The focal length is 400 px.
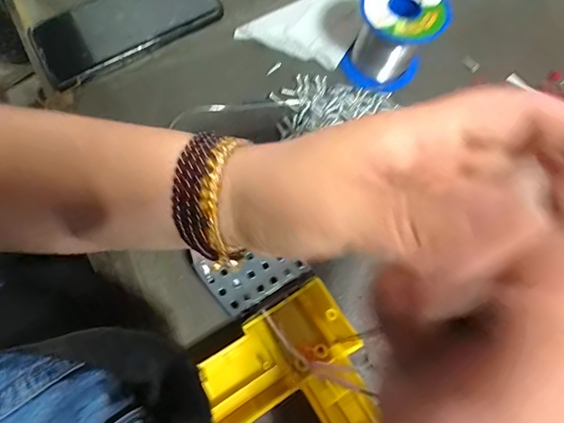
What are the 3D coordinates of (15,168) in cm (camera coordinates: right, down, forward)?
(-13.1, -2.1, 17.9)

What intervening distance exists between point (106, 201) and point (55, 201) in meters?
0.03

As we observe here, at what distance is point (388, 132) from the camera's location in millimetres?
143

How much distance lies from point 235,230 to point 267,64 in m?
0.23

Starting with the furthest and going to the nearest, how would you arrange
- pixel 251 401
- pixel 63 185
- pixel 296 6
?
pixel 296 6
pixel 251 401
pixel 63 185

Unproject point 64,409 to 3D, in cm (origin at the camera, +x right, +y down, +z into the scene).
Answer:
(-9.8, 8.8, 17.7)

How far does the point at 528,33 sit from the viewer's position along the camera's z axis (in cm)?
38.6

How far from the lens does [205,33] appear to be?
13.34 inches

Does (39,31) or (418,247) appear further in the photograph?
(39,31)

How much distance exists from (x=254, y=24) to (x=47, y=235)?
25.3cm

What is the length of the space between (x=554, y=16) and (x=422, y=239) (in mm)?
404

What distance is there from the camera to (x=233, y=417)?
25.9 cm

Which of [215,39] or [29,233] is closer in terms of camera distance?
[29,233]

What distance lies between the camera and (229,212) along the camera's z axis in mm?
157

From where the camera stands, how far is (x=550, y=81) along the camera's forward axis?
373 mm

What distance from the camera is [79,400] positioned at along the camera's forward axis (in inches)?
7.30

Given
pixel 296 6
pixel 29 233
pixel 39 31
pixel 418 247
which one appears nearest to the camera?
pixel 418 247

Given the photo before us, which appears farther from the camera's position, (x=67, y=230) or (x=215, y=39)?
(x=215, y=39)

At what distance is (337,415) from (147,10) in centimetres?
33.7

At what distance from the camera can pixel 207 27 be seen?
339 mm

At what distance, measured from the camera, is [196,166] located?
0.16 metres

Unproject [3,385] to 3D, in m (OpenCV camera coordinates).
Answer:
(-0.118, 0.073, 0.163)

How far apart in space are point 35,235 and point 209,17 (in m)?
0.24
